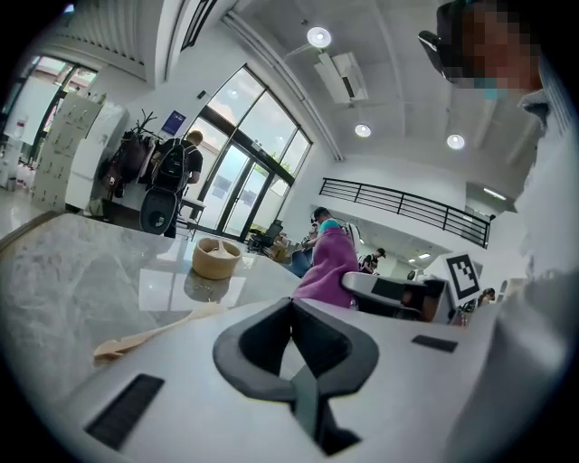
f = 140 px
Operator: Looking at this photo, is pixel (x=247, y=303) or pixel (x=196, y=171) farther from where the picture was taken?
Robot: pixel (x=196, y=171)
Operator: which one is more distant the purple cloth or pixel (x=298, y=106)
Don't guess: give 'None' if it isn't shown.
Robot: pixel (x=298, y=106)
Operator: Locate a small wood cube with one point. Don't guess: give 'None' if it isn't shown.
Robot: None
Operator: What depth does the camera see pixel (x=278, y=194) at?
Robot: 4.59 metres
